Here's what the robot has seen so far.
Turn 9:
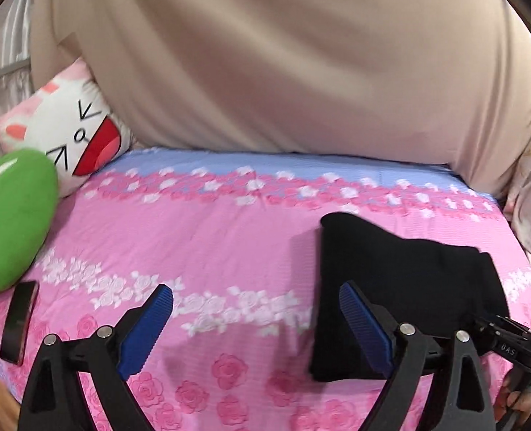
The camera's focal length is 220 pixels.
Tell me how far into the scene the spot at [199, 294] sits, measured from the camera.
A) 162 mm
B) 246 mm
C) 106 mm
B
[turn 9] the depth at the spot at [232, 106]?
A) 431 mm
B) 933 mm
A
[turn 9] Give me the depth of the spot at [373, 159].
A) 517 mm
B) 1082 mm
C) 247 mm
A
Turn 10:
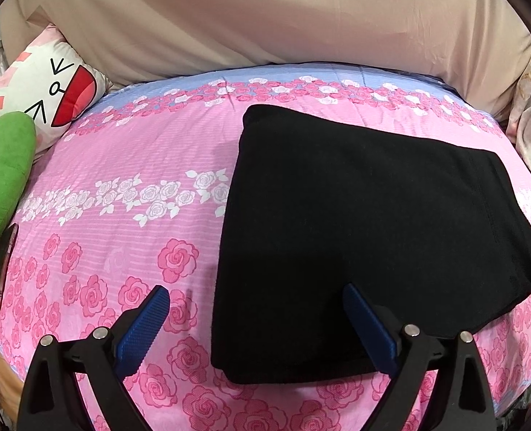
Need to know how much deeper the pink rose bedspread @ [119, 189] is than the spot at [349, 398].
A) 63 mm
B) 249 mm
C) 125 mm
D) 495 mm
C
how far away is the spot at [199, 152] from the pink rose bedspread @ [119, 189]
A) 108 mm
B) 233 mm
A
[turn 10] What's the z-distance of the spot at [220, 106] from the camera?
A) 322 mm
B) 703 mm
A
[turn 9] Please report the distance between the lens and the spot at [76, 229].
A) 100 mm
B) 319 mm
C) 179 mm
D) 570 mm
B
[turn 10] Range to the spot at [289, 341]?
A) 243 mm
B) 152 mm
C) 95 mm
C
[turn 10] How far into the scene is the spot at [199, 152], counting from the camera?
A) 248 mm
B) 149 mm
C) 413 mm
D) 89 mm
A
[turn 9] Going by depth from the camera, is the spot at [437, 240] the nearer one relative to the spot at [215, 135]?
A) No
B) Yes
B
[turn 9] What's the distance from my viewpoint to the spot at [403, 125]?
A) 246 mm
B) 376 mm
B
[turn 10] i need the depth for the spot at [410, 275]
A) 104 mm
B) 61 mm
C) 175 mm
A
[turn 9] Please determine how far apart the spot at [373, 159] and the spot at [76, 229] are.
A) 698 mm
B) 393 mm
A
